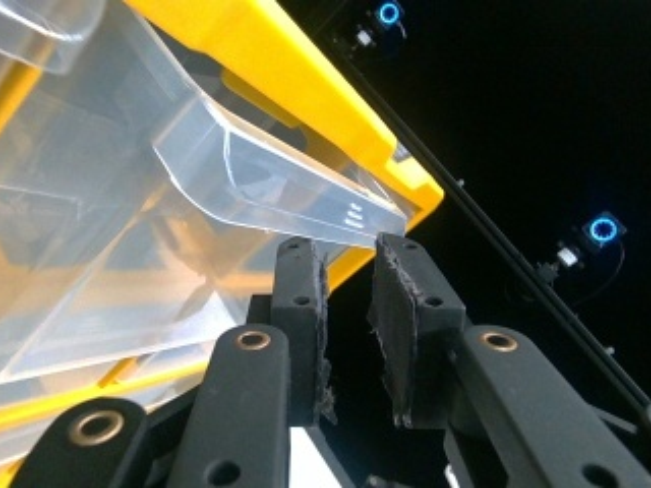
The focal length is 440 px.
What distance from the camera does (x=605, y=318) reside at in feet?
3.744

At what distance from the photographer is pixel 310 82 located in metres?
0.117

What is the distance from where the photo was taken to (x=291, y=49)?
4.07 inches

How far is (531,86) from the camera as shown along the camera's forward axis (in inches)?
48.29

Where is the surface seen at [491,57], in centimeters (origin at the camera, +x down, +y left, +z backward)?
(-53.2, -47.2, -127.6)

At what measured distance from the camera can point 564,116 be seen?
1190 millimetres

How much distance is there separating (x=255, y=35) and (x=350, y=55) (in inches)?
57.46

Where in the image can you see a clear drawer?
(133, 222)

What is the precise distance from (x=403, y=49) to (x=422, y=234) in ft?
1.981

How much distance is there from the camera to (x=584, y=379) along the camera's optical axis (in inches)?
41.43

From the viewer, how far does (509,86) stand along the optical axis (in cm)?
125.2

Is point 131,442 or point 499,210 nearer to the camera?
point 131,442

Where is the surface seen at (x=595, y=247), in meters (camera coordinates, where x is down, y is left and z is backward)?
(0.008, -0.687, -1.148)

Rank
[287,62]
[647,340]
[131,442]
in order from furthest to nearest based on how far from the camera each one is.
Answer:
[647,340]
[287,62]
[131,442]

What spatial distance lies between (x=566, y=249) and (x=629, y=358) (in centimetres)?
30.9

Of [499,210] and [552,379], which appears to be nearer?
[552,379]

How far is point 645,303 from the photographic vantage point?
43.79 inches

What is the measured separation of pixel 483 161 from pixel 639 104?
384mm
